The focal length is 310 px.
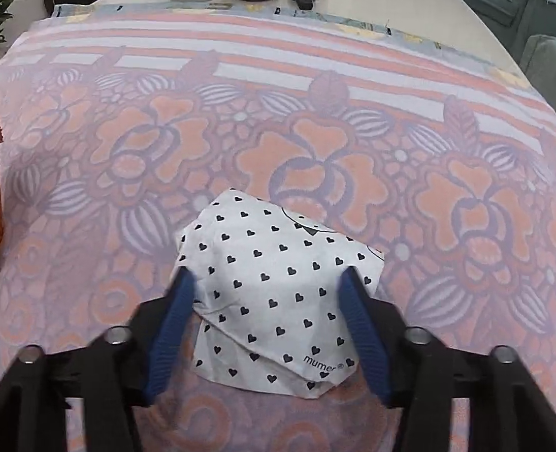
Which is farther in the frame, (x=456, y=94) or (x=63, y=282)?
(x=456, y=94)

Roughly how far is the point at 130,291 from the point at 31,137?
15.8 centimetres

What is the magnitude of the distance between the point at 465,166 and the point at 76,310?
0.23 m

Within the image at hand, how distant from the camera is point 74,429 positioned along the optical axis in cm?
8.7

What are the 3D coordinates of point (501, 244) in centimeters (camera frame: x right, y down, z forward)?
(12.4, 1.3, 14.1)

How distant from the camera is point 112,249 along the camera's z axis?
0.434 ft

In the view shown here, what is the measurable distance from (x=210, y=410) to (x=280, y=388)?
1.08 inches

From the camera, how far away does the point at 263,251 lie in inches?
4.84

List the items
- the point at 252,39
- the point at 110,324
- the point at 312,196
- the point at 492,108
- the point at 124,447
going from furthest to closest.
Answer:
the point at 252,39 > the point at 492,108 > the point at 312,196 > the point at 110,324 > the point at 124,447

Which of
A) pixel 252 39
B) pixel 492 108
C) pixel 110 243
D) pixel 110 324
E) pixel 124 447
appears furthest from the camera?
pixel 252 39

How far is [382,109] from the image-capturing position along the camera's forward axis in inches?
7.68

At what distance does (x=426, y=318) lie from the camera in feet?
0.40

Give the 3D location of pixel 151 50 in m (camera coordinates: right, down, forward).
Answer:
(-0.115, -0.157, 0.234)

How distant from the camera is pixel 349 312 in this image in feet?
0.34

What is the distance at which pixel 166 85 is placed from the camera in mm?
202

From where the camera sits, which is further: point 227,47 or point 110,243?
point 227,47

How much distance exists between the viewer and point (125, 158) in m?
0.16

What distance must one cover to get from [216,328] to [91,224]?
3.35 inches

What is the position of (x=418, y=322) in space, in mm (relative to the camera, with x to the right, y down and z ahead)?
(61, 43, 121)

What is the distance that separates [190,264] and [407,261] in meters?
0.10

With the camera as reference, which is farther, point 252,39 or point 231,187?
point 252,39

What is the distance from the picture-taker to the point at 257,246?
0.407ft

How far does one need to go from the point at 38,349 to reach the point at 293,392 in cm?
8.7
